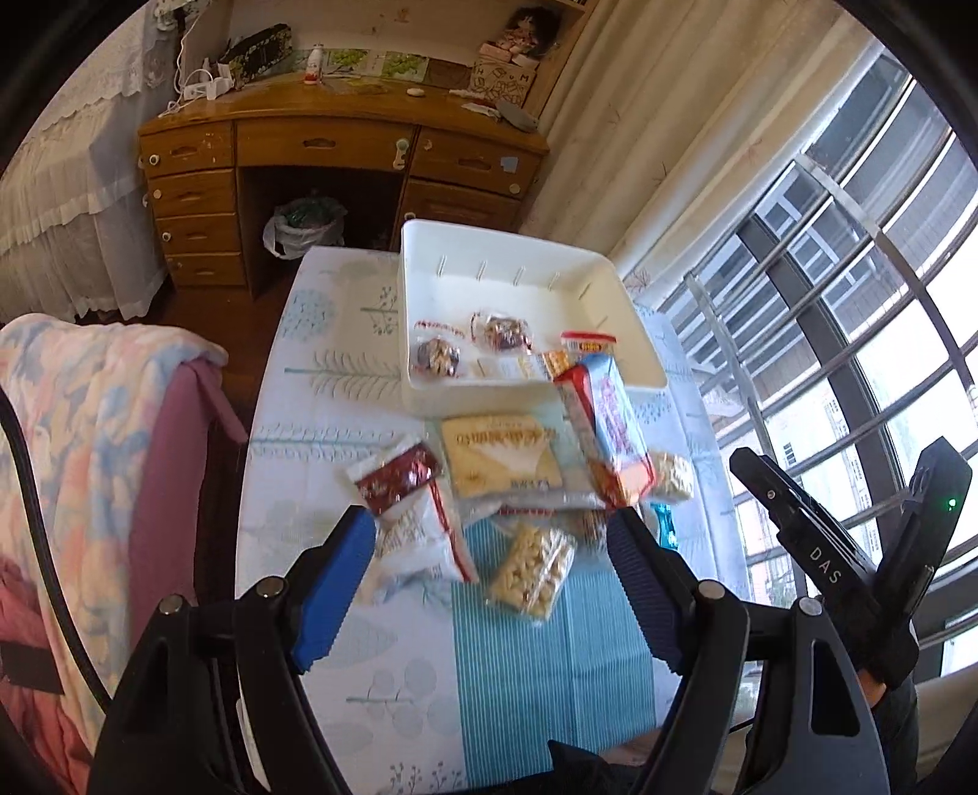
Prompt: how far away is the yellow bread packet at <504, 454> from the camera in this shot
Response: 36.0 centimeters

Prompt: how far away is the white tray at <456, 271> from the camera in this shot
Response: 51.0 centimeters

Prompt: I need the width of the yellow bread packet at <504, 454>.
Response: 10.4 centimeters

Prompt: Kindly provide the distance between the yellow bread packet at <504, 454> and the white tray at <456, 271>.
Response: 29.0 centimeters

